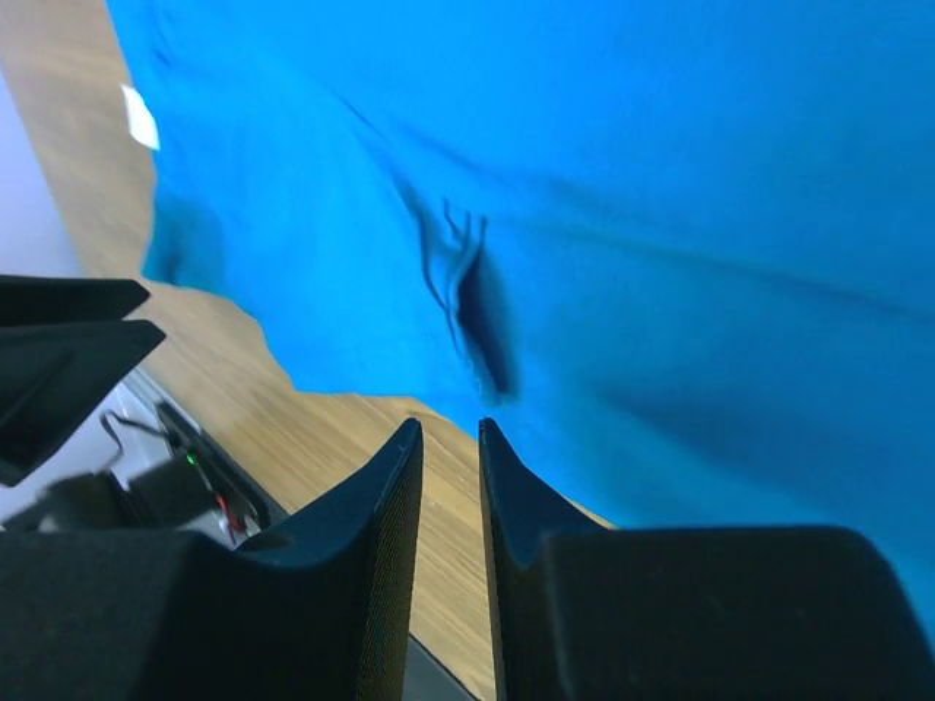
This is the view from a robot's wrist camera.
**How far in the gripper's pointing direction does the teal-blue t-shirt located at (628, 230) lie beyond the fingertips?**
2.2 centimeters

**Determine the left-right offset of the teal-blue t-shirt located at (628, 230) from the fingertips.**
right: 4.1 centimeters

